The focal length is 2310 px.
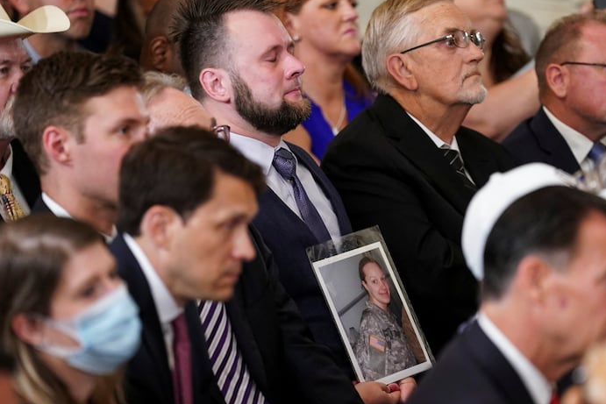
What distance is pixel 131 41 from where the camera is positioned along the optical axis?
10152 millimetres

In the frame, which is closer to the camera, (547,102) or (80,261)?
(80,261)

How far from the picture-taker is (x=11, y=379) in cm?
367

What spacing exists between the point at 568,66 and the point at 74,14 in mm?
2139

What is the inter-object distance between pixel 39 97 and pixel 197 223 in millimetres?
1080

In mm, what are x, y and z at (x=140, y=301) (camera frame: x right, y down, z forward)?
(-352, 217, 5027)

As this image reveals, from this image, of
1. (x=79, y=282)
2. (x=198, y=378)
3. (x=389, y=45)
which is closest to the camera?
(x=79, y=282)

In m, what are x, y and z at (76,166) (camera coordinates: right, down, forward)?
(-0.57, -0.09, 5.80)

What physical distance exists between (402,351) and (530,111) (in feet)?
12.6

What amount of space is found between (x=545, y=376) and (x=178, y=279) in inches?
34.8

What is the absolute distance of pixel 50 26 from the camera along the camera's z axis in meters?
7.74

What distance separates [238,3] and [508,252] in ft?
10.9

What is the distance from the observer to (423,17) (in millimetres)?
8313

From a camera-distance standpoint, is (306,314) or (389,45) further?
(389,45)

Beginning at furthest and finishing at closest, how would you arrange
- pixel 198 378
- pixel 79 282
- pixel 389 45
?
pixel 389 45
pixel 198 378
pixel 79 282

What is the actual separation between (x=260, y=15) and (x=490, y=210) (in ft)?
10.2

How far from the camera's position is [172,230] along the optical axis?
16.4ft

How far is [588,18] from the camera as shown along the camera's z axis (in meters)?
9.63

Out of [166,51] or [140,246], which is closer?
[140,246]

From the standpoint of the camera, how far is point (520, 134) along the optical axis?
9.45m

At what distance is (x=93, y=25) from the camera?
37.1ft

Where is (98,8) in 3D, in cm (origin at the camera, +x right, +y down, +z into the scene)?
(-104, -99, 1181)

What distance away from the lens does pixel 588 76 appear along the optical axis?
30.9 ft
